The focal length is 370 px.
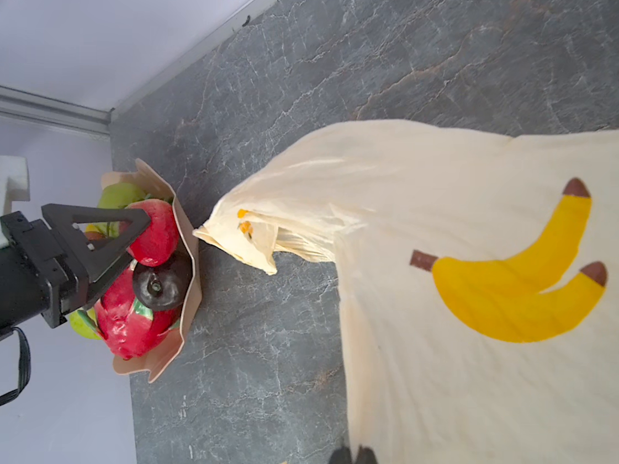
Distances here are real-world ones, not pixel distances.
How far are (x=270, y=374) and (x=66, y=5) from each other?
0.44m

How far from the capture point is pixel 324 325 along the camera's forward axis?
35.5 centimetres

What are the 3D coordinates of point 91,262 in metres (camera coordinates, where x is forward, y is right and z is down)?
(0.331, -0.179, 0.026)

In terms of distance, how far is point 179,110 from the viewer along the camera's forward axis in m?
0.53

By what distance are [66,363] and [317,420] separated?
46.3 centimetres

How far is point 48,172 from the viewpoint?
652 mm

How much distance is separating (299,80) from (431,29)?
0.453 feet

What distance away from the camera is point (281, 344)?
0.40 meters

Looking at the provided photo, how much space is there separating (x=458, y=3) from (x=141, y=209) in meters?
0.33

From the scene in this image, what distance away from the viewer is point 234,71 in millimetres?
449

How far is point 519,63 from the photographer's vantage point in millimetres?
246

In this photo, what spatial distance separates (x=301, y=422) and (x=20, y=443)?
1.498 ft

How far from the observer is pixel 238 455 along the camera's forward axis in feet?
1.44

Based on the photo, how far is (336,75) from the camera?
1.151 ft

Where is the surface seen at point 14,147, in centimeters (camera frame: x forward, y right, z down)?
(62.2, -43.8, -11.6)

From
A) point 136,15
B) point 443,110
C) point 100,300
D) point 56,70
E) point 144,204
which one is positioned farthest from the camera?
point 56,70

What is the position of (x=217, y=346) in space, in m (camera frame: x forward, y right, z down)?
(0.471, -0.112, 0.135)

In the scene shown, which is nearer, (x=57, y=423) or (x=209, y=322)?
(x=209, y=322)

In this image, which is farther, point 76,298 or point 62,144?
point 62,144

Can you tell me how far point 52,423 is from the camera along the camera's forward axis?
590 millimetres

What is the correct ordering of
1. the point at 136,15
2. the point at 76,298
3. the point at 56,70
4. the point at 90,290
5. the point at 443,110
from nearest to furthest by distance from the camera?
the point at 443,110 < the point at 76,298 < the point at 90,290 < the point at 136,15 < the point at 56,70

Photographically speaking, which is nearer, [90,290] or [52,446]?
[90,290]

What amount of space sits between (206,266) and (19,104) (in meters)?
0.39
